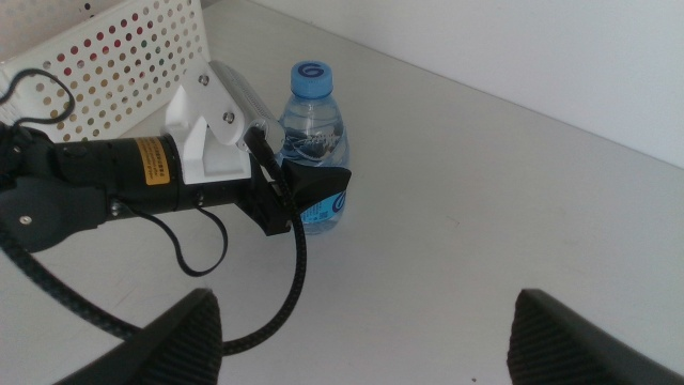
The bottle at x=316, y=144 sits 26.5 centimetres from the gripper's fingertips.
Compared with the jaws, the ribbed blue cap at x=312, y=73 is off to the left.
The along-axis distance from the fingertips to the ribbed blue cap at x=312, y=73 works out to 26.7 centimetres.
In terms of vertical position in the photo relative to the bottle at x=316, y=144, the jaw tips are further down.
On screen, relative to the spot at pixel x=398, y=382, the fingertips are higher.
